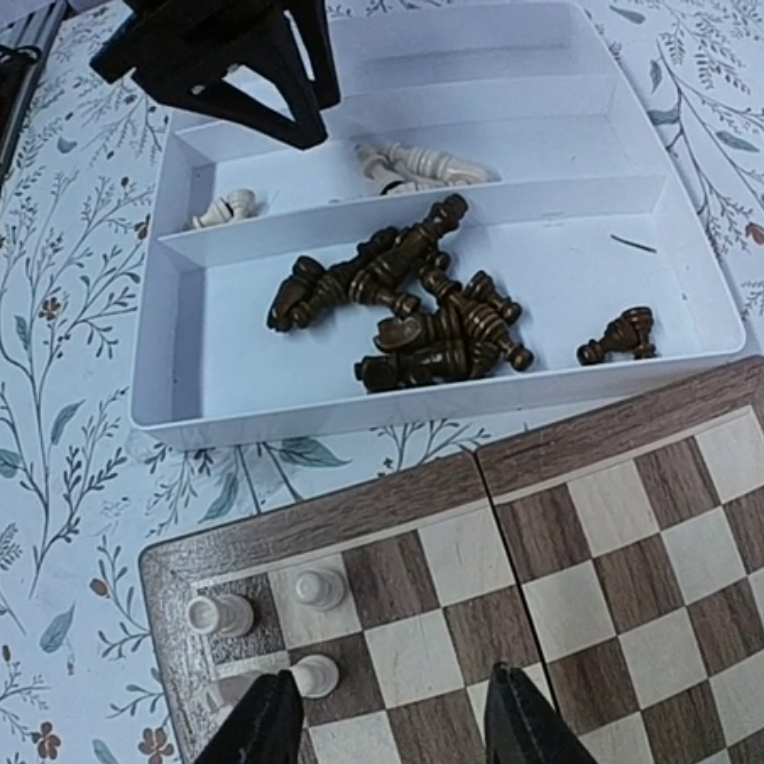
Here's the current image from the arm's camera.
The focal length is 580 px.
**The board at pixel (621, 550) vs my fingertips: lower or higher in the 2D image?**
In the 2D image, the board at pixel (621, 550) appears higher than the fingertips.

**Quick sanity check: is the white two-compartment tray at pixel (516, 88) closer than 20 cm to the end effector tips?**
No

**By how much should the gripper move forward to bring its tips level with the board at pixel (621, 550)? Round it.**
It's 0.09 m.

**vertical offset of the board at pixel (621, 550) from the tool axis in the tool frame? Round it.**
Go 0.05 m down.

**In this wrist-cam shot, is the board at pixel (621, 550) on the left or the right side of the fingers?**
Easy: right.

